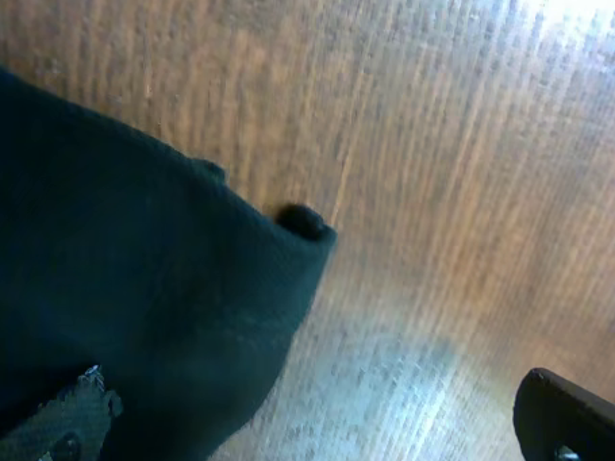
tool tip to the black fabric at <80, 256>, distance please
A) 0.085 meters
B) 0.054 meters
B)
